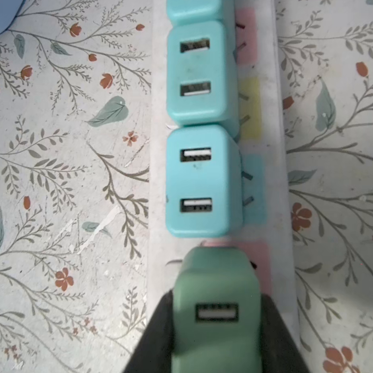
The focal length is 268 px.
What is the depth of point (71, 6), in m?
0.228
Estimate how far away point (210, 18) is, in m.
0.114
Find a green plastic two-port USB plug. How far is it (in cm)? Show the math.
Pixel: (216, 283)
Edge pixels: (172, 324), (260, 324)
Span in the image = 260 − 172 = 88 px
Actual span ≈ 2.5 cm
Distance from the camera = focal length × actual span ÷ span in the image = 268 × 2.5 ÷ 88 = 7.6 cm
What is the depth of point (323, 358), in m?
0.147
